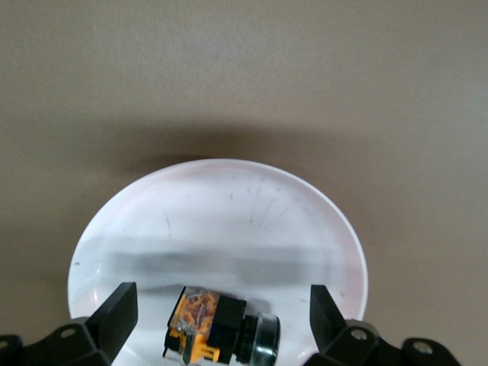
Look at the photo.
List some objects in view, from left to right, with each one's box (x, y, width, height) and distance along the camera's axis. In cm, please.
1. white plate: [68, 159, 300, 207], 19.2 cm
2. black and orange switch: [163, 287, 117, 79], 17.3 cm

